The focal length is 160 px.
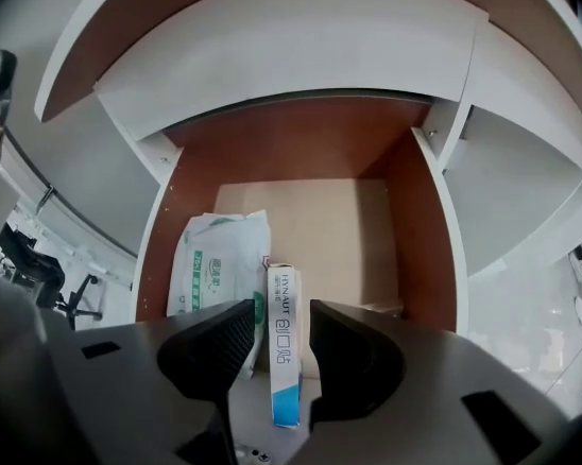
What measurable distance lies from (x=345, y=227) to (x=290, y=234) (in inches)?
2.69

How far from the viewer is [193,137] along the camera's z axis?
128 millimetres

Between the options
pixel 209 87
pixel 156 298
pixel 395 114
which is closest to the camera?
pixel 209 87

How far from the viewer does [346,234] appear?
0.190 m

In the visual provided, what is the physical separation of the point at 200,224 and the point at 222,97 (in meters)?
0.126

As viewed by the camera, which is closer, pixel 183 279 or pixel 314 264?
pixel 183 279

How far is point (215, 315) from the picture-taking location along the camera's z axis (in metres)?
0.072

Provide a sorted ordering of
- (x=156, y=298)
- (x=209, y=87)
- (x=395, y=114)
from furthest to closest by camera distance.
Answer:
(x=156, y=298), (x=395, y=114), (x=209, y=87)

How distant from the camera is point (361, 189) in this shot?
0.650 ft

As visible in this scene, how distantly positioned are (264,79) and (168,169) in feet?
0.455

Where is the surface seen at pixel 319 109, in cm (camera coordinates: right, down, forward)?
(2.2, -9.5, 10.4)

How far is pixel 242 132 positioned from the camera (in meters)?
0.128

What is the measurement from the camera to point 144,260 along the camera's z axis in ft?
0.378

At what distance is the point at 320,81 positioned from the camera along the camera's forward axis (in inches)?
2.51

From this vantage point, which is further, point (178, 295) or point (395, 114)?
point (178, 295)

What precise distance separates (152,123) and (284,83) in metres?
0.104

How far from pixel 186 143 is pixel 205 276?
138 millimetres

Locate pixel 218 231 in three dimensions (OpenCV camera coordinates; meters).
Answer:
(-0.073, 0.000, 0.152)

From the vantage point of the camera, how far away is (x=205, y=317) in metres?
0.068

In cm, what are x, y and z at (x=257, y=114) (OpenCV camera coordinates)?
(-2.7, -9.5, 10.8)

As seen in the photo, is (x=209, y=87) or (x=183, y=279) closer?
(x=209, y=87)

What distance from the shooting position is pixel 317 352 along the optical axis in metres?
0.094

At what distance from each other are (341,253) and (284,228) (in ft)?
0.248
